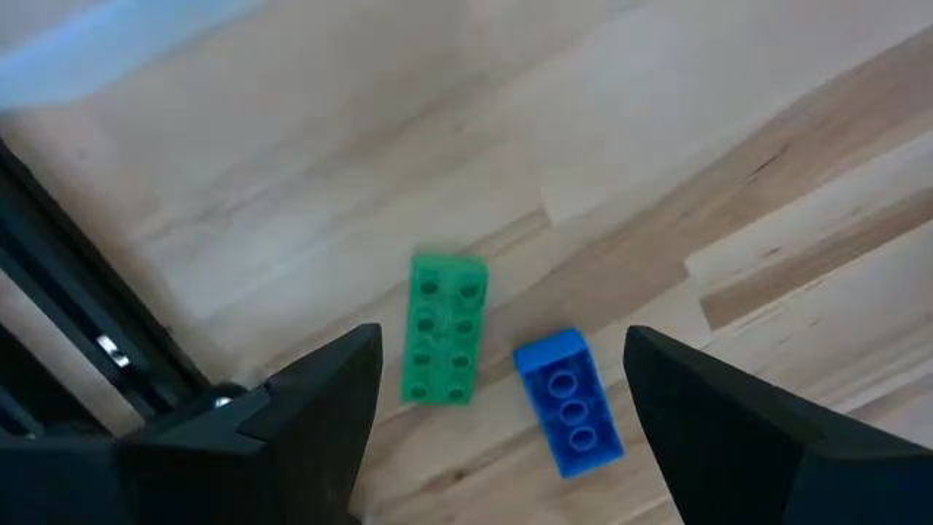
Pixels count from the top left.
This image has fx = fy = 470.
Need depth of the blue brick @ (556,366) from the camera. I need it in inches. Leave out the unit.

8.1

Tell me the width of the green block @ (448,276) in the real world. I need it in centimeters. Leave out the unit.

3.0

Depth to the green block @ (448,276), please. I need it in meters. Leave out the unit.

0.192

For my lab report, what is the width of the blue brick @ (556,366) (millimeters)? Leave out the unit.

30

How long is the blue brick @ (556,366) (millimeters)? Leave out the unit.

66

